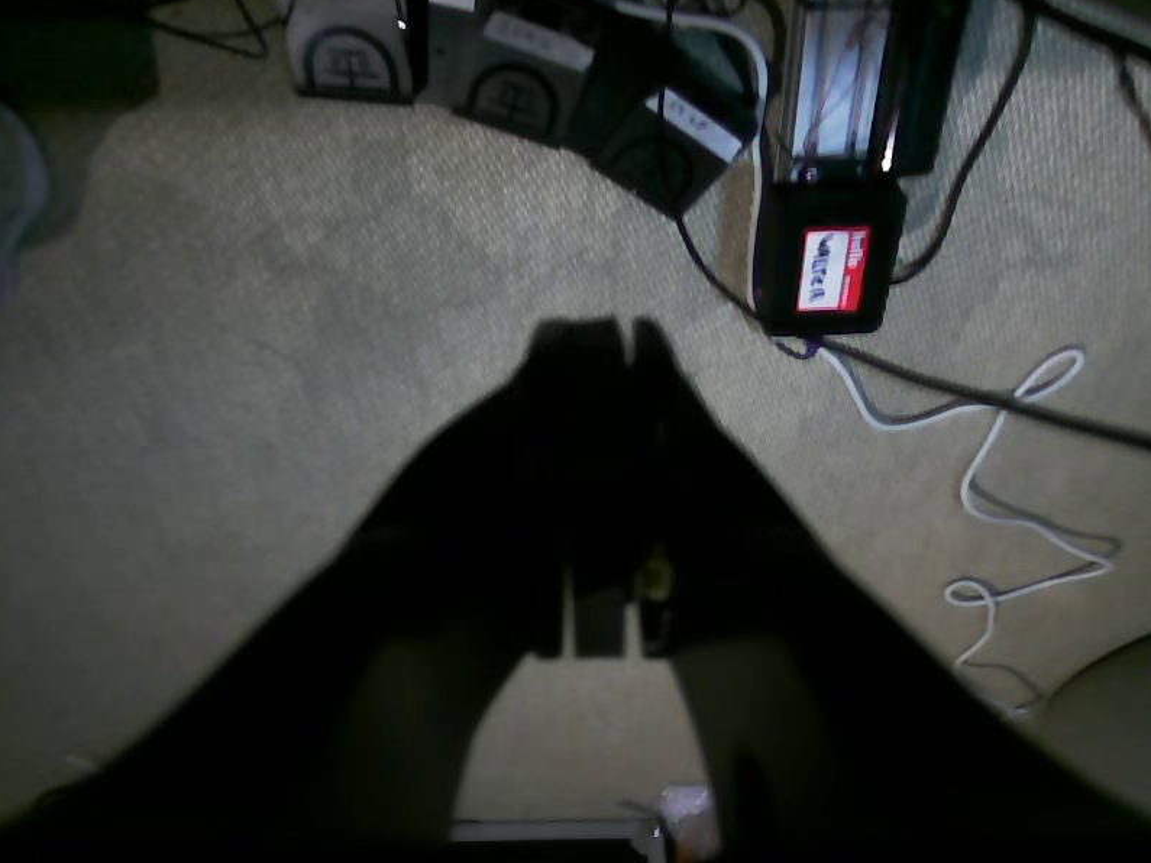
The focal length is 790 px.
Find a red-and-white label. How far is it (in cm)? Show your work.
Location: (830, 246)
Edges: (828, 312), (838, 228)
Size in the image = sqrt((838 - 828)^2 + (312 - 228)^2) = 85 px
Real size ≈ 6.8 cm
Distance from the camera = focal length * real size / size in the image = 790 * 6.8 / 85 = 63.2 cm
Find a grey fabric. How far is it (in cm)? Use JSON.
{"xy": [309, 268], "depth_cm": 67.5}
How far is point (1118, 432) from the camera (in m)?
0.802
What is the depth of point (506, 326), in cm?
70.6
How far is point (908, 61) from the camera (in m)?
0.555
